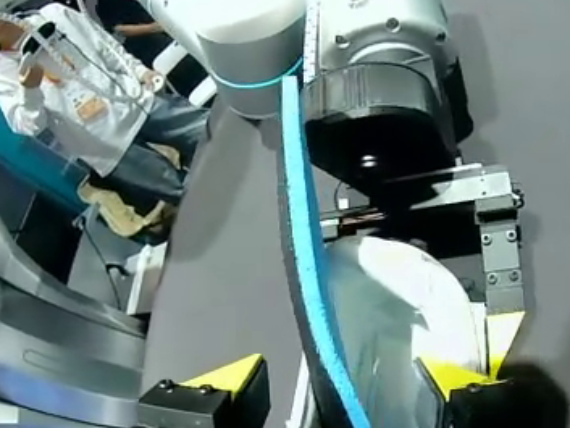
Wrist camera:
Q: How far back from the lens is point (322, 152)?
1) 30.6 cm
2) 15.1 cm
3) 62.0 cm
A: 2
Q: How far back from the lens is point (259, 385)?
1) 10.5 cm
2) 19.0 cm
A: 1
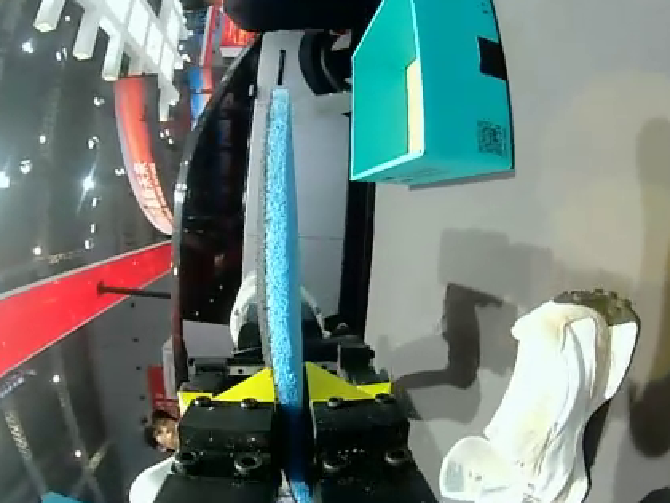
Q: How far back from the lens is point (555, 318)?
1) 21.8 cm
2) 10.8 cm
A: 1
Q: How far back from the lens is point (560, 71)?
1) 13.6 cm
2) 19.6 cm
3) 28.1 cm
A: 3
